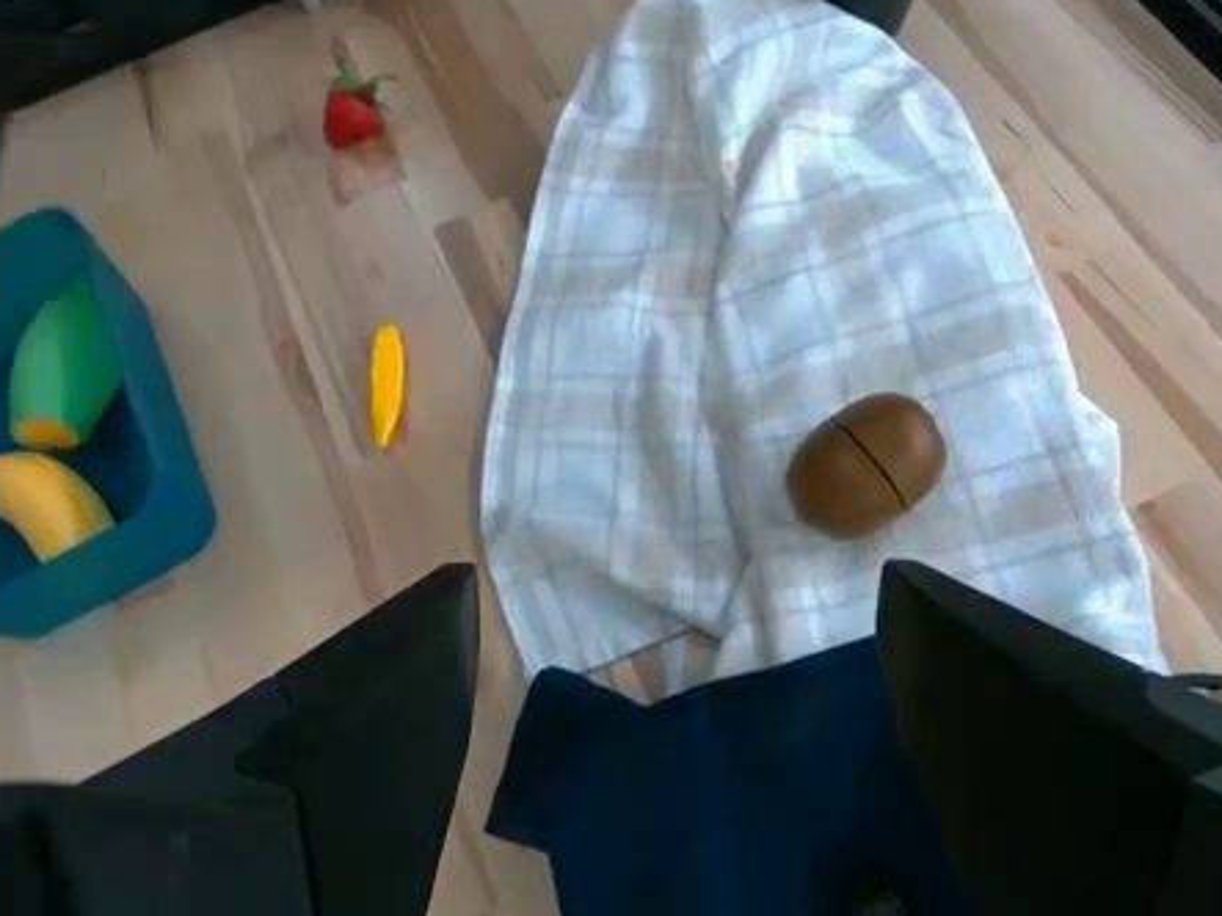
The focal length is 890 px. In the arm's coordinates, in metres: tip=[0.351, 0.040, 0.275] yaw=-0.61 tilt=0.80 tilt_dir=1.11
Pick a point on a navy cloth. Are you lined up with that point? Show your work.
Navy cloth: pixel (718, 807)
Where the gripper would land if lowered straight down: (734, 764)
Error right in the image ≈ -0.006 m
Error up in the image ≈ -0.015 m
Image right, in the arm's axes = (cos(yaw), sin(yaw)) = (cos(-0.61), sin(-0.61)) = (0.820, -0.573)
Image up, in the arm's axes = (-sin(yaw), cos(yaw)) = (0.573, 0.820)
Move = error right × image right + error up × image up = -0.006 × (0.820, -0.573) + (-0.015) × (0.573, 0.820) = (-0.014, -0.009) m
New position = tip + move = (0.351, 0.040) + (-0.014, -0.009) = (0.337, 0.031) m
Length of the move = √((-0.014)² + (-0.009)²) = 0.017 m
Lined up (within 0.02 m)? 0.017 < 0.02, so yes
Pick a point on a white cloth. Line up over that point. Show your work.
White cloth: pixel (782, 269)
Where the gripper would land if lowered straight down: (734, 764)
Error right in the image ≈ 0.034 m
Error up in the image ≈ 0.225 m
Image right, in the arm's axes = (cos(yaw), sin(yaw)) = (cos(-0.61), sin(-0.61)) = (0.820, -0.573)
Image up, in the arm's axes = (-sin(yaw), cos(yaw)) = (0.573, 0.820)
Move = error right × image right + error up × image up = 0.034 × (0.820, -0.573) + 0.225 × (0.573, 0.820) = (0.157, 0.165) m
New position = tip + move = (0.351, 0.040) + (0.157, 0.165) = (0.508, 0.205) m
Length of the move = √(0.157² + 0.165²) = 0.228 m
Lined up to begin with (within 0.02 m)? 0.228 ≥ 0.02, so no
